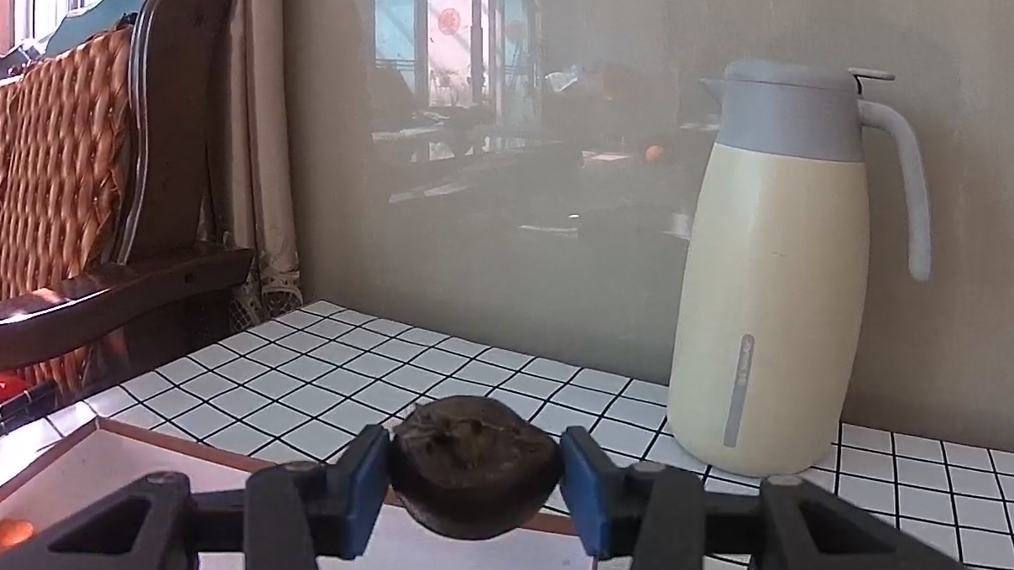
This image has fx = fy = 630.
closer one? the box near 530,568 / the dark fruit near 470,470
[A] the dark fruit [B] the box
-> [A]
